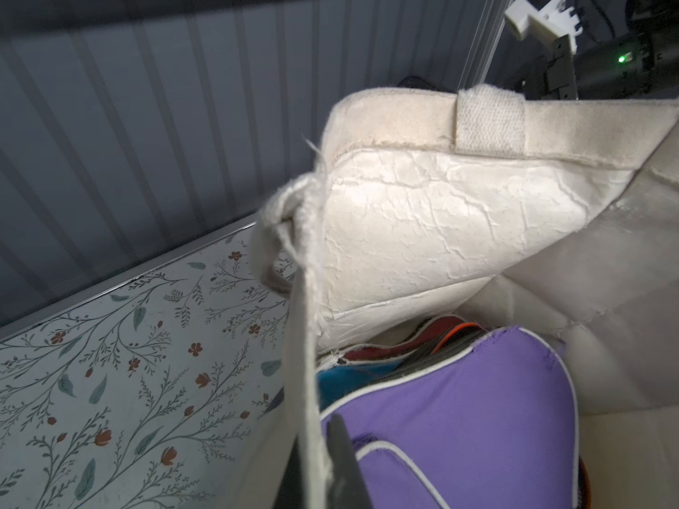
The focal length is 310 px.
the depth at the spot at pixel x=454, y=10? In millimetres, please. 571 millimetres.
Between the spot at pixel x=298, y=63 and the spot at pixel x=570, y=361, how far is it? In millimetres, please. 452 millimetres.
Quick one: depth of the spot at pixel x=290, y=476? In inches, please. 2.6 inches.
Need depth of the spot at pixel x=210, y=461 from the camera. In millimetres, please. 305 millimetres.
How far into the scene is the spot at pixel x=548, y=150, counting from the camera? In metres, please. 0.160 metres.
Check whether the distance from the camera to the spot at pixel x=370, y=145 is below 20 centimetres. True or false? True.
